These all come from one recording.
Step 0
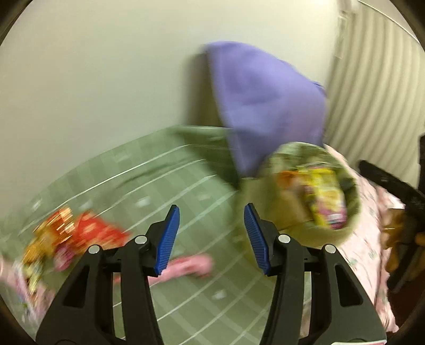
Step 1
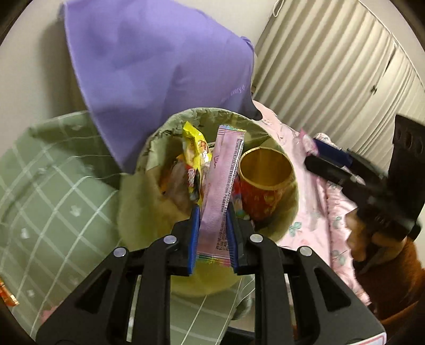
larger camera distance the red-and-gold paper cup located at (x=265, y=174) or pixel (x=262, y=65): pixel (x=262, y=65)
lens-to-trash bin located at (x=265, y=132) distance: 26.5 cm
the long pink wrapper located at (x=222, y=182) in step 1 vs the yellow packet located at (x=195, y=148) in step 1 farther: the yellow packet
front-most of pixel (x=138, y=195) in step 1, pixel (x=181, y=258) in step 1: pixel (x=181, y=258) in step 1
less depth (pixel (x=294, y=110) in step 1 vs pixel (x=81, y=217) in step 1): pixel (x=81, y=217) in step 1
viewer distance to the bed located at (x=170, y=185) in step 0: 27.9 cm
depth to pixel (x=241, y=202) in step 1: 20.6 cm
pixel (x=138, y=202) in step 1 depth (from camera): 17.6 cm
